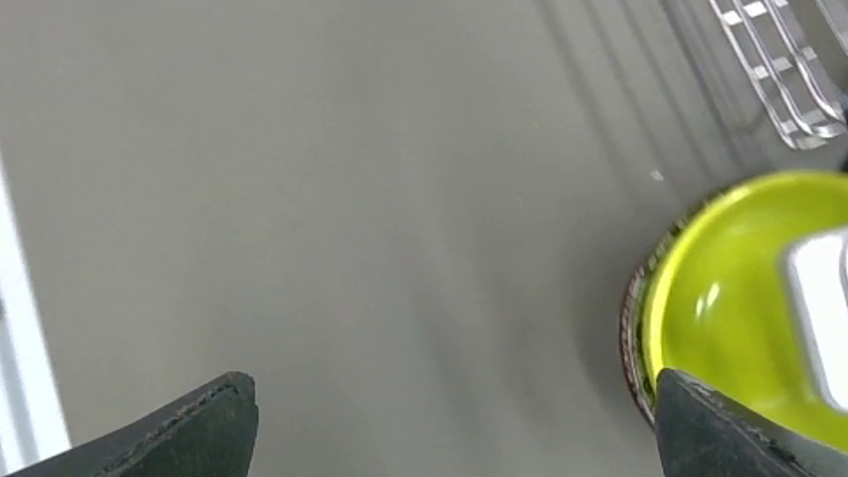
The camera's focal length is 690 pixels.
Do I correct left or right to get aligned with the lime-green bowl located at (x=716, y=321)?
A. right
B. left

A

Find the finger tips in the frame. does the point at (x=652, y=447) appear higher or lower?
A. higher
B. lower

B

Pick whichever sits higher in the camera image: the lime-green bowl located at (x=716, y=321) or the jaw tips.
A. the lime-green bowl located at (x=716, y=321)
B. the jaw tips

A

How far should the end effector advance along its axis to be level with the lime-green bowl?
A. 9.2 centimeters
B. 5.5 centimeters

A

